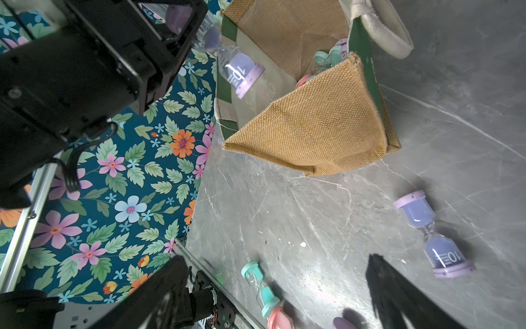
Input: For the next grasp on the canvas bag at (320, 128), shift left or shift right?
Output: right
Input: Would the canvas bag remain out ahead of the end effector after it moves 78mm forward?
Output: yes
Input: by how far is the canvas bag above or below the gripper axis in the wrist cam image
Measure in mm. A rough figure will do.
Output: up 16mm
